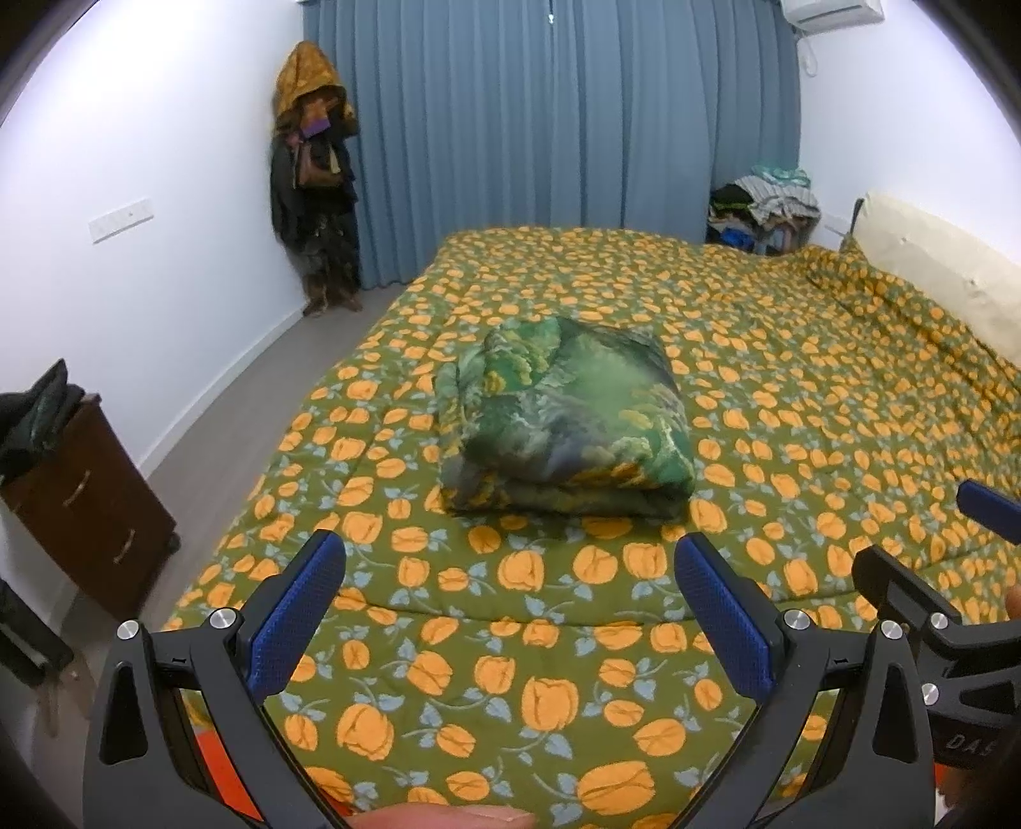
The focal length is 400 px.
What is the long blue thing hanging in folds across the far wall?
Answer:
It is a curtain.
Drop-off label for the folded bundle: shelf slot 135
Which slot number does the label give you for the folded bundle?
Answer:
Slot 135.
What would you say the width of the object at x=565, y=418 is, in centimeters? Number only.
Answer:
26.8
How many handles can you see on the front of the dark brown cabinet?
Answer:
There are two handles.
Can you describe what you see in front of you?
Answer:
I see a bedroom with a large bed under a flowered cover, a folded green bundle of fabric on top of it, curtains behind, and gripper jaws in the foreground.
